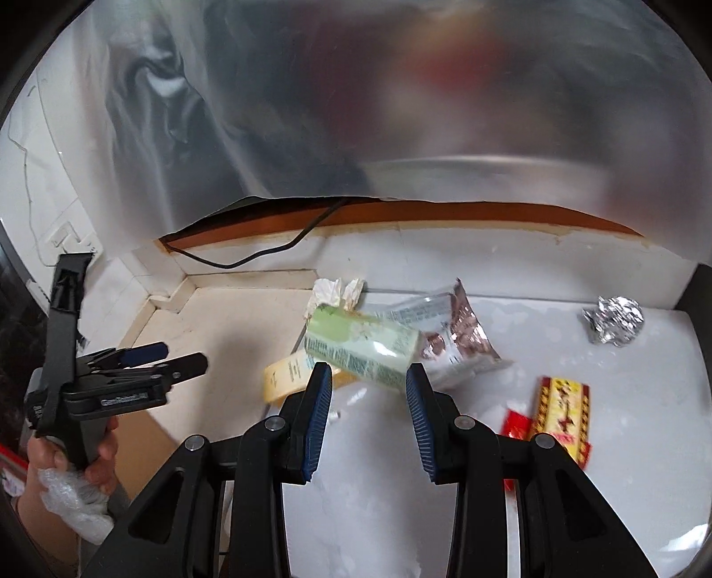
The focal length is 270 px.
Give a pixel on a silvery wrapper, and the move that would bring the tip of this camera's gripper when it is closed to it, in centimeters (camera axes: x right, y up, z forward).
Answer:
[450,338], offset (9.2, -0.1, 16.3)

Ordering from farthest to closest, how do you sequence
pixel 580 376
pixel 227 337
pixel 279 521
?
1. pixel 227 337
2. pixel 580 376
3. pixel 279 521

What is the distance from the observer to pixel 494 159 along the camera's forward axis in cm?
17.6

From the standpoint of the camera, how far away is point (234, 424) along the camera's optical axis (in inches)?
11.95

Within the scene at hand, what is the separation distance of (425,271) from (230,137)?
28.1 centimetres

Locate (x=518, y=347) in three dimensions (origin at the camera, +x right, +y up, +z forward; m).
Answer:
(0.172, -0.049, 0.274)

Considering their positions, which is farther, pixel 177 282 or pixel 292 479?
pixel 177 282

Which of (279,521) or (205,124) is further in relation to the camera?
(205,124)

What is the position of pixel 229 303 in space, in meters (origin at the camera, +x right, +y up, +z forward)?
(-0.257, 0.003, 0.474)

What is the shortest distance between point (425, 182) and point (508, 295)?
19.7 cm

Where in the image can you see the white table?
(630, 444)

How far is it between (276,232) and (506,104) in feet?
1.044

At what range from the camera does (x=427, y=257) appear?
32.4 cm

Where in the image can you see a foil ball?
(613, 320)

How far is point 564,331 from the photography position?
265mm

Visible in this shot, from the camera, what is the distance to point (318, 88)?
0.172m

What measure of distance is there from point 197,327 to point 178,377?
34.9 centimetres

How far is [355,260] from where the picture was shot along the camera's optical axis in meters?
0.365

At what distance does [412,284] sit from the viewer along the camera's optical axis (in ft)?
1.204

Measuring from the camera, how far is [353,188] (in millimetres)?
239

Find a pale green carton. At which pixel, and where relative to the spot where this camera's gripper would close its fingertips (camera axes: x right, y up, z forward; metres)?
[362,351], offset (-0.004, -0.004, 0.107)
